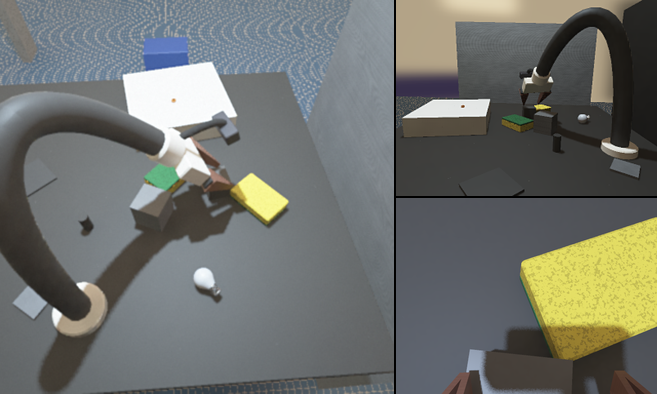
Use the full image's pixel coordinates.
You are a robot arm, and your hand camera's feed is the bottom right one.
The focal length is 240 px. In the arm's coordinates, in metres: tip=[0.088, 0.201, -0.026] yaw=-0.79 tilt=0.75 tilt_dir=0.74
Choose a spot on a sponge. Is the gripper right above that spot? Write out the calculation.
Sponge: at (606, 288)
Spot straight below the gripper: (539, 381)
Offset right in the image ~ 0.047 m
Offset up in the image ~ 0.055 m
Image right, in the arm's axes = (cos(yaw), sin(yaw)) = (cos(-0.79), sin(-0.79)) = (0.704, -0.710)
Image up, in the arm's axes = (-sin(yaw), cos(yaw)) = (0.710, 0.704)
Move = offset right * image right + offset up * image up = 0.047 * (0.704, -0.710) + 0.055 * (0.710, 0.704) = (0.072, 0.005) m
Goal = tip + move = (0.088, 0.201) + (0.072, 0.005) = (0.160, 0.206) m
Distance to move = sqrt(0.072**2 + 0.005**2) = 0.072 m
Lined up (within 0.02 m)? 0.072 >= 0.02, so no
